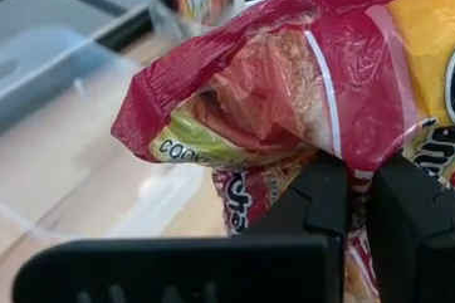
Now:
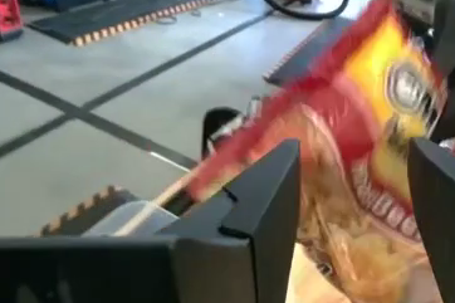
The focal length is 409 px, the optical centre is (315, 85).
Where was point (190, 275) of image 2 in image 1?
on the gripper
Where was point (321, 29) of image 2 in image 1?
out of view
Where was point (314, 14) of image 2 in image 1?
out of view
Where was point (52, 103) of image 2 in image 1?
out of view
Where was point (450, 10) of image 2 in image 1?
out of view
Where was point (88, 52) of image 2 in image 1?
out of view
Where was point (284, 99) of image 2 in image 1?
moved
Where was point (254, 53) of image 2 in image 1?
out of view
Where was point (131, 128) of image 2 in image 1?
out of view
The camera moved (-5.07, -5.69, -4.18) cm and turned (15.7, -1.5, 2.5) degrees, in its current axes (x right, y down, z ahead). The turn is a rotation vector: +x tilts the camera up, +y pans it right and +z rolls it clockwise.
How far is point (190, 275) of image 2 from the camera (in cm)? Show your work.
In image 1: it moves with the camera, so can't triangulate
Depth ≈ 3.7 cm
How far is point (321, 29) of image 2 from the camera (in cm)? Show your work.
In image 1: out of view, so can't triangulate
Depth ≈ 343.1 cm
